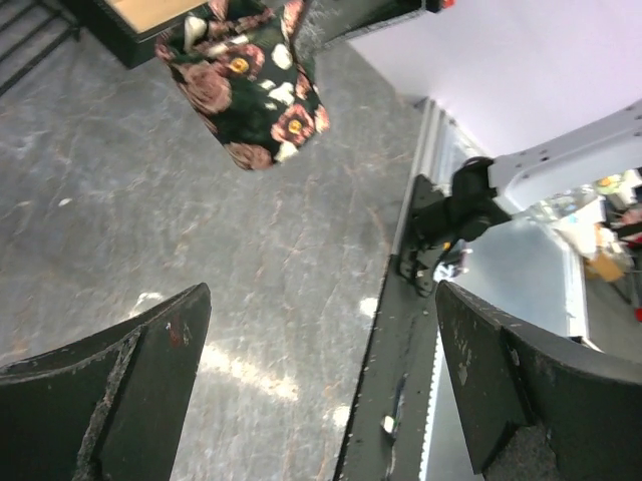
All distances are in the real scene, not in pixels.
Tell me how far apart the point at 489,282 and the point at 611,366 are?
67.2 cm

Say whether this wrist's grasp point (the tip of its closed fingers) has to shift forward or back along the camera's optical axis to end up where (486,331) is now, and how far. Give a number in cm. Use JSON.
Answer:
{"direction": "back", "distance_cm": 4.7}

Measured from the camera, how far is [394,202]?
0.61 metres

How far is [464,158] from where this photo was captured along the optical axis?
78.4cm

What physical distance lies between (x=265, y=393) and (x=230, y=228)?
0.569 ft

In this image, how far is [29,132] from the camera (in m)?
0.33

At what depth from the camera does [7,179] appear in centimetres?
31.5

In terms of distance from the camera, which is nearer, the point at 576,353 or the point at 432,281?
the point at 576,353

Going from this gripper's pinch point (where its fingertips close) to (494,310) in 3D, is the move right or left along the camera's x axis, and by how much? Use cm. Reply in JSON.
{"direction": "right", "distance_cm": 4.9}

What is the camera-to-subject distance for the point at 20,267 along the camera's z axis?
0.992 feet

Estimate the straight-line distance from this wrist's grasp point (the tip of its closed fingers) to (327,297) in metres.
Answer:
0.33

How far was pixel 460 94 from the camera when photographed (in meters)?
0.76

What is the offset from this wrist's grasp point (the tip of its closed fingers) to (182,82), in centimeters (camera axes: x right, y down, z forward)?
(-6.8, -9.6, 4.0)

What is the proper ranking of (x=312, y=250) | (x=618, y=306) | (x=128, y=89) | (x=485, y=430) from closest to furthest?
1. (x=485, y=430)
2. (x=128, y=89)
3. (x=312, y=250)
4. (x=618, y=306)

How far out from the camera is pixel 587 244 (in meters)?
0.98

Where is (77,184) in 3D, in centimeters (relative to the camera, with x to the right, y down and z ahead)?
(-22.0, -5.0, 34.4)

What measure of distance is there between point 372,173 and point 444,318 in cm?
47.9

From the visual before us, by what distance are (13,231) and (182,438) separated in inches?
8.52

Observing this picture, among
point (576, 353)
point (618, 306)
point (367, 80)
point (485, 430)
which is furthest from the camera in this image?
point (618, 306)

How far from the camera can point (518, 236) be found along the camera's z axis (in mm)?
823

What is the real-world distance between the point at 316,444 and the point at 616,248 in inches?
138.98

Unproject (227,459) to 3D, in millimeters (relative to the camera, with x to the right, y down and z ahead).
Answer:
(-90, 195, 350)

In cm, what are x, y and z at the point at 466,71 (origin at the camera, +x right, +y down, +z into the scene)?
(25.6, -31.3, 71.7)

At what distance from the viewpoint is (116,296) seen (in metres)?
0.34

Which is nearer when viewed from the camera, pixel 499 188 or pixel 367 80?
pixel 499 188

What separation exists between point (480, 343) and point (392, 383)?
41.6 cm
